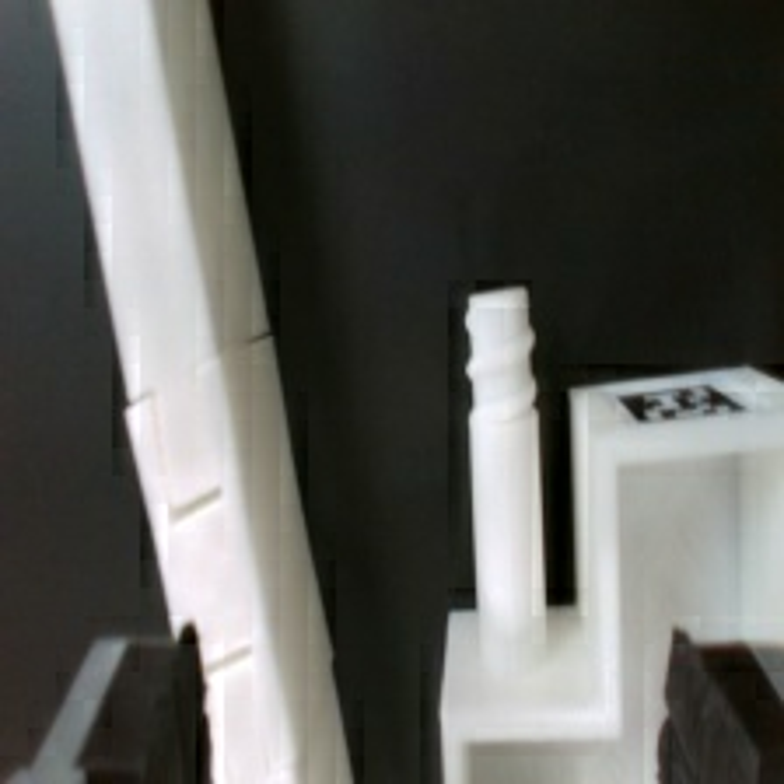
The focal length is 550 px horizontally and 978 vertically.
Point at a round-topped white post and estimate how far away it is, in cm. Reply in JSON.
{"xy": [505, 421], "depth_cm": 11.4}
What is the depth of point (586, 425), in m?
0.12
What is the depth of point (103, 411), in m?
0.15
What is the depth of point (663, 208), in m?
0.13
